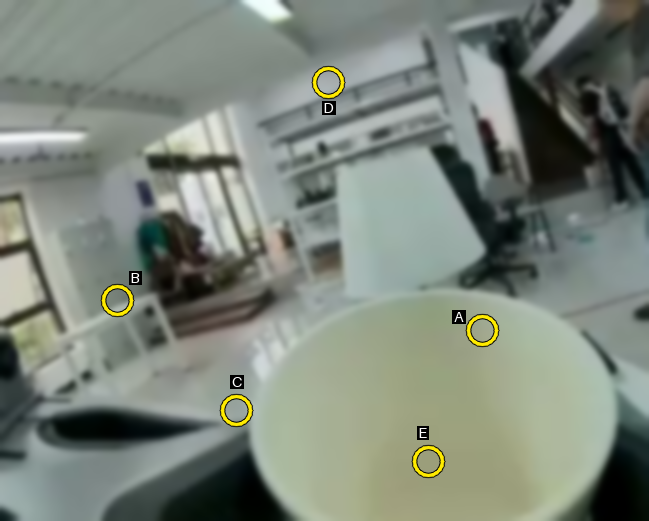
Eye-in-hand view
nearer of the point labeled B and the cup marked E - The cup marked E.
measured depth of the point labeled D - 461 centimetres.
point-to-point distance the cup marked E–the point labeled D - 515 centimetres.
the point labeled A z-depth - 9 centimetres.
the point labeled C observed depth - 222 centimetres.
